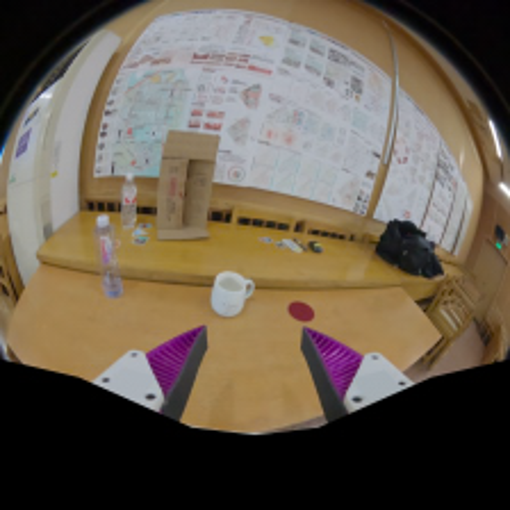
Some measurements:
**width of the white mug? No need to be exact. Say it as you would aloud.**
ninety-six millimetres

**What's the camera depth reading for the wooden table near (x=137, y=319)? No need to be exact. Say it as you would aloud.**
four hundred twenty-three millimetres

